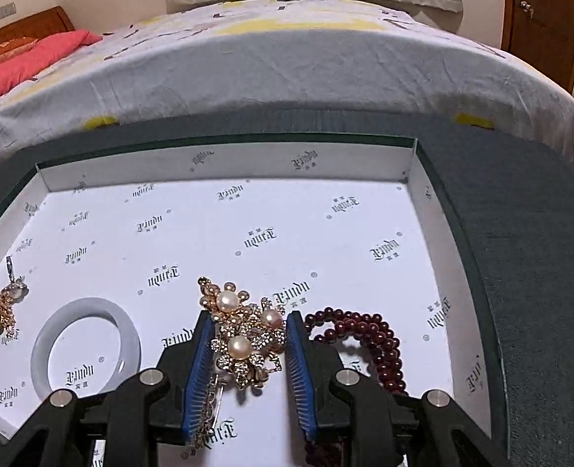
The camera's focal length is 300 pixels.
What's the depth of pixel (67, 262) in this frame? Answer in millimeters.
It's 165 millimeters away.

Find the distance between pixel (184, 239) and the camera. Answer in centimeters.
Close to 17.5 centimeters.

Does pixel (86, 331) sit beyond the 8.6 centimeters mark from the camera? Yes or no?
yes

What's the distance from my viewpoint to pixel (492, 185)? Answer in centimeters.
It's roughly 22.2 centimeters from the lens.

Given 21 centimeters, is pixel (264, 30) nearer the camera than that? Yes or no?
no

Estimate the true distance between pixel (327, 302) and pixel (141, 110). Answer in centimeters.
I'd say 40.0 centimeters.

